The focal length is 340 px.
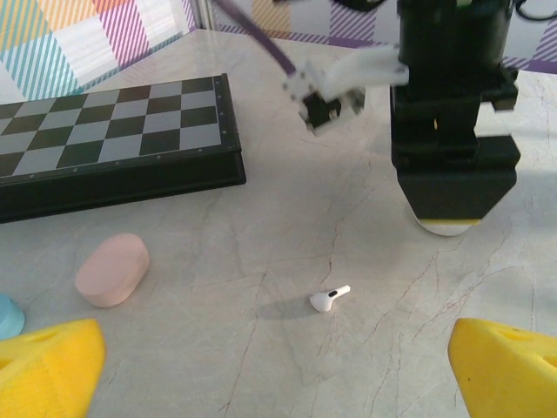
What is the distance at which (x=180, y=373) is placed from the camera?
224 mm

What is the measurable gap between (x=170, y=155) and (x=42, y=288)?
156 mm

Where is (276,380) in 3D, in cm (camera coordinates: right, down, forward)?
(0.2, 10.9, 21.8)

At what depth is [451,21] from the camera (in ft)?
0.561

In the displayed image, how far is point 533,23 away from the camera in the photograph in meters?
0.525

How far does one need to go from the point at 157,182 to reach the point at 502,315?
31.0 centimetres

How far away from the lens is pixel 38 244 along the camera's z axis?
1.026 feet

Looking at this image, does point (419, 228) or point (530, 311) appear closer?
point (530, 311)

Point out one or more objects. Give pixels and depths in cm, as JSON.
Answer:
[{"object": "pale veined table", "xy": [261, 209], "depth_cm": 32.7}, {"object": "pink case", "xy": [111, 269], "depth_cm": 25.9}, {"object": "black-and-white chessboard", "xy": [112, 131], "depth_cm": 36.5}]

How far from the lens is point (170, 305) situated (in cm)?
26.0

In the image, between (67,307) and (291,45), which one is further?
(291,45)

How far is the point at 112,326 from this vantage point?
25.0 cm

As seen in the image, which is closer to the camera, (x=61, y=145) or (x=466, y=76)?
(x=466, y=76)

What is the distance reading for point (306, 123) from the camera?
0.239m

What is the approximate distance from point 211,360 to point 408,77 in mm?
218

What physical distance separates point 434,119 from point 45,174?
331 millimetres

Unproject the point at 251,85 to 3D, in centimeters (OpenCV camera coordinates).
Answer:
(-3.3, -18.7, 51.4)

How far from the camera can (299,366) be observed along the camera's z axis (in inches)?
8.78
